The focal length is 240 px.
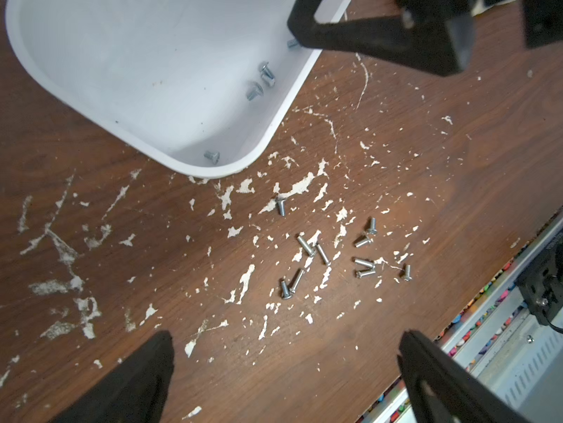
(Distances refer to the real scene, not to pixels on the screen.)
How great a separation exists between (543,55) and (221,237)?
57.1 centimetres

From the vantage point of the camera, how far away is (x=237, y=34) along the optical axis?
231 mm

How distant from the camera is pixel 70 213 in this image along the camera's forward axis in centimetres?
18.5

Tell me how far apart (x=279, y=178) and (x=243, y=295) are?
0.108 meters

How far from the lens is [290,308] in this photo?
22.8cm

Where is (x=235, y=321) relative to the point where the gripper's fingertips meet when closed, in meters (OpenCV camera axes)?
(-0.042, 0.042, 0.117)

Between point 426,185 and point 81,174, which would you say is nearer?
point 81,174

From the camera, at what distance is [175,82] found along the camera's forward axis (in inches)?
8.30

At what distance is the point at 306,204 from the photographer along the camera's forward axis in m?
0.241

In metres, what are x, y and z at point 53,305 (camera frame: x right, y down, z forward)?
(-0.169, 0.065, 0.178)

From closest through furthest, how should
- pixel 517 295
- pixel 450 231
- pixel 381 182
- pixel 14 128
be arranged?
pixel 14 128
pixel 381 182
pixel 450 231
pixel 517 295

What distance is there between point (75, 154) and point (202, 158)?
0.096m

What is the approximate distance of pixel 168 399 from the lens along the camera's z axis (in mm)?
194

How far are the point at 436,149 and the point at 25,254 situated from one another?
414 millimetres

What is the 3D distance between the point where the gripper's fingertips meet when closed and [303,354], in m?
0.155

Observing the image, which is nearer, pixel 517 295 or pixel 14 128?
pixel 14 128

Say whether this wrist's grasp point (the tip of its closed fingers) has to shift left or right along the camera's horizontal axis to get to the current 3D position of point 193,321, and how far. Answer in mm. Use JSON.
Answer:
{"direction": "left", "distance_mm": 76}

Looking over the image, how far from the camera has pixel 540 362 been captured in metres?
0.313

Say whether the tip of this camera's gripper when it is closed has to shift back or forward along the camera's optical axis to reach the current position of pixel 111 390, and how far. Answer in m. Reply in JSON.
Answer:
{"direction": "back", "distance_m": 0.030}

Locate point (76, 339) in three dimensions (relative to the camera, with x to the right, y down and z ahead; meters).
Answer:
(-0.154, 0.090, 0.180)

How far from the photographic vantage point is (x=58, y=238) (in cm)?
18.2

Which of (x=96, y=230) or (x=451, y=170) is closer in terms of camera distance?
(x=96, y=230)

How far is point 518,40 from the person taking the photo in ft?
1.186

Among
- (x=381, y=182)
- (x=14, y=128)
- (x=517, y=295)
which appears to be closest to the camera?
(x=14, y=128)

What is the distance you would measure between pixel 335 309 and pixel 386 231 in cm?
9.8

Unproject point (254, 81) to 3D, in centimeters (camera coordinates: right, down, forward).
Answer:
(-2.6, -12.0, 23.2)

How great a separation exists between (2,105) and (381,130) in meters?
0.339
